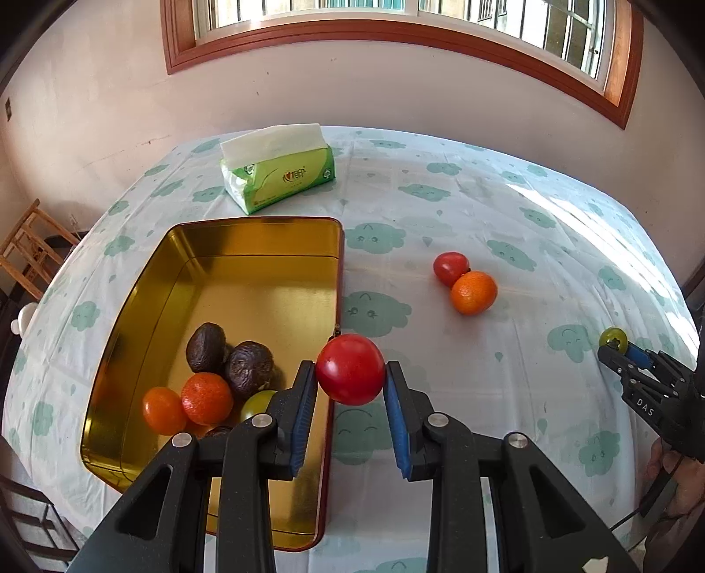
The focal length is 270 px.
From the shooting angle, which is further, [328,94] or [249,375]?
[328,94]

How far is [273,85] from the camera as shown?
0.586 meters

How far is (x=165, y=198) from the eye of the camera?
13.72 inches

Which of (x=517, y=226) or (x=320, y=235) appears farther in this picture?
(x=517, y=226)

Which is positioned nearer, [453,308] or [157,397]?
[157,397]

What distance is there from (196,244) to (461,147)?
520mm

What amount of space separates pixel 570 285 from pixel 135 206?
670mm

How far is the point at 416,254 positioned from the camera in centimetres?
26.7

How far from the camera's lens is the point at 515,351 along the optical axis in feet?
0.663

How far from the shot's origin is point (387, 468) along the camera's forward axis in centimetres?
15.2

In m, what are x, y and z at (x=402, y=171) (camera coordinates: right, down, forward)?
(0.079, -0.195, 0.376)

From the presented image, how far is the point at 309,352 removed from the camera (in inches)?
7.97

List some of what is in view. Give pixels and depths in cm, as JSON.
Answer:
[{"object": "red tomato", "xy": [350, 369], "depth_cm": 10.6}]

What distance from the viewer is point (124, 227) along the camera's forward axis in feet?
1.013

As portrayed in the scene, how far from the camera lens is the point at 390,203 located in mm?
320

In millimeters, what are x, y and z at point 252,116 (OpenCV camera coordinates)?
(-309, -575, 669)

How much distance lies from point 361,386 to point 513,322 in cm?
18.7

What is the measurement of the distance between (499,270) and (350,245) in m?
0.162
